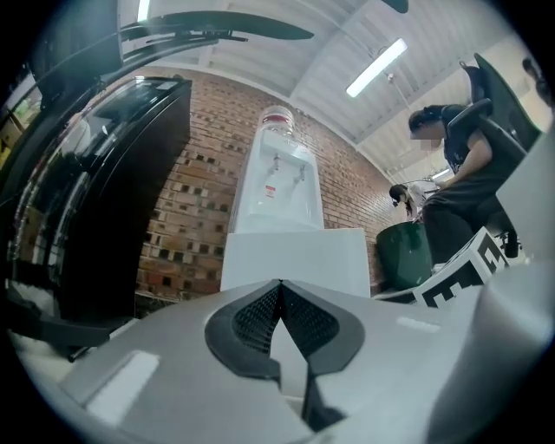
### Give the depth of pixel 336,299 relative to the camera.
In camera coordinates, pixel 336,299 has a depth of 7 centimetres.

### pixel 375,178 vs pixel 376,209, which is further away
Between pixel 375,178 and pixel 376,209, the object deeper in the scene is pixel 375,178.

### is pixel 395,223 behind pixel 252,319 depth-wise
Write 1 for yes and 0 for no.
1

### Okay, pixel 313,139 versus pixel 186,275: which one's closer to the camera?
From the camera's viewpoint, the closer of pixel 313,139 and pixel 186,275 is pixel 186,275.

